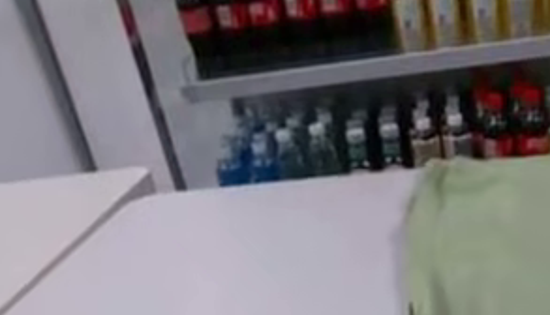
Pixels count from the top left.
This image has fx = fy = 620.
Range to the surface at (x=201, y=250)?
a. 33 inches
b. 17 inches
b. 17 inches
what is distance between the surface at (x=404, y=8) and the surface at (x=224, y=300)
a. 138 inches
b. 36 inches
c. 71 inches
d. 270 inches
b. 36 inches
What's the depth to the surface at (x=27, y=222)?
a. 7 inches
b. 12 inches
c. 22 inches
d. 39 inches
c. 22 inches
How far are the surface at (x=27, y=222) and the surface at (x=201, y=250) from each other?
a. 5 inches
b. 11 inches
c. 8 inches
c. 8 inches
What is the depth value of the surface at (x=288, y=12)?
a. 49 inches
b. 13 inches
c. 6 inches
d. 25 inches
a. 49 inches
